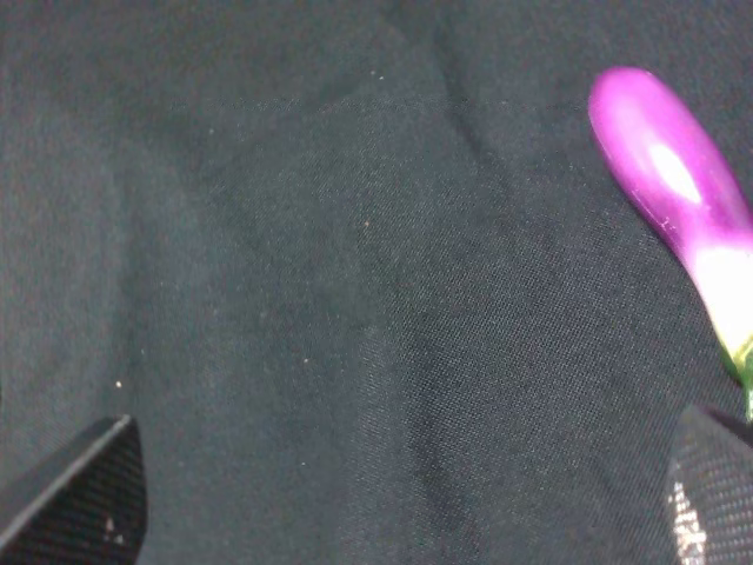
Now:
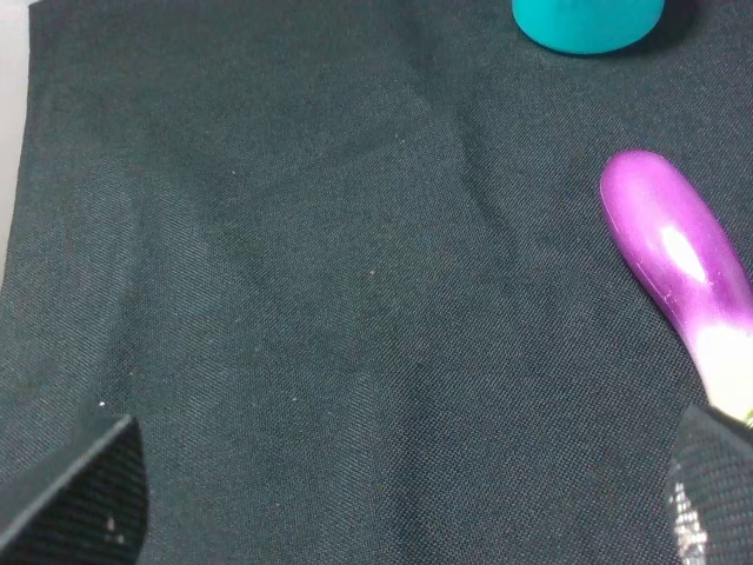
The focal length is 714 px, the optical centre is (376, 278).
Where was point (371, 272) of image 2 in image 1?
[365, 223]
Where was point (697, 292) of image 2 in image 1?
[694, 217]
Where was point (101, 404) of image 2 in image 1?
[118, 384]
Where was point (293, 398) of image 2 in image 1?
[305, 359]
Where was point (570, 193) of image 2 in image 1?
[558, 118]
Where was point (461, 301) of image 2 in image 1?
[459, 245]
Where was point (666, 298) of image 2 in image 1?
[664, 225]
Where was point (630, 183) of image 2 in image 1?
[618, 105]
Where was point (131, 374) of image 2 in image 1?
[142, 353]
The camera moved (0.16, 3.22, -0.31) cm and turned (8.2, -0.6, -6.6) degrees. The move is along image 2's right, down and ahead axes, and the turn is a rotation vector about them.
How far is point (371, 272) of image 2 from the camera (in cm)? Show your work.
Same point in image 1: (365, 223)
Lens distortion: small
Corrected for the turn = (365, 223) rotated by (-8.2, 0.6, 6.6) degrees = (373, 325)
Disparity in y = 325 - 272 = 53 px
Pixels from centre = 325 - 278 = 47 px
Depth = (focal length * move down - pixels from centre * move ahead) / disparity = (714 * 3.22 - 47 * (-0.31)) / 53 = (2299.08 - (-14.57)) / 53 = 2313.65 / 53 = 43.7 cm
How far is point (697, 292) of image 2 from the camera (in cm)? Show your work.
Same point in image 1: (694, 217)
Lens distortion: small
Corrected for the turn = (694, 217) rotated by (-8.2, 0.6, 6.6) degrees = (703, 357)
Disparity in y = 357 - 292 = 65 px
Pixels from centre = 357 - 278 = 79 px
Depth = (focal length * move down - pixels from centre * move ahead) / disparity = (714 * 3.22 - 79 * (-0.31)) / 65 = (2299.08 - (-24.49)) / 65 = 2323.57 / 65 = 35.7 cm
